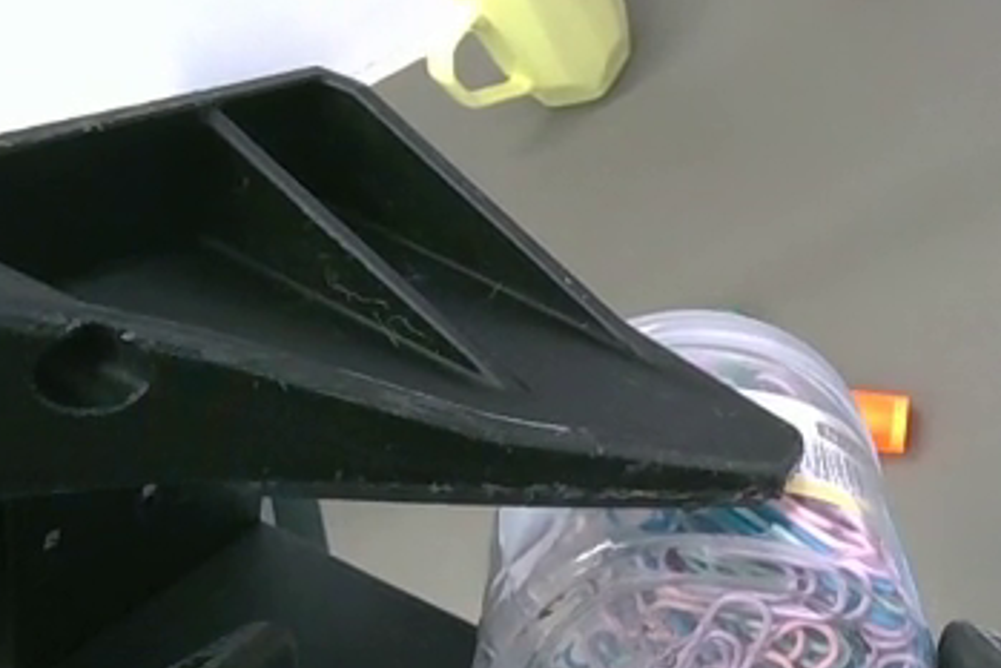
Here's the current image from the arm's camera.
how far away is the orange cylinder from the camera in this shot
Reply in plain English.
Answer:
The estimated depth of the orange cylinder from the camera is 50.3 cm.
